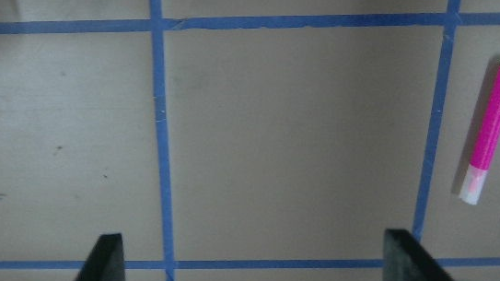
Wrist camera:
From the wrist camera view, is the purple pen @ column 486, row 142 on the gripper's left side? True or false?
False.

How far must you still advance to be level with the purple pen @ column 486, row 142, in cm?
Approximately 20.6 cm.

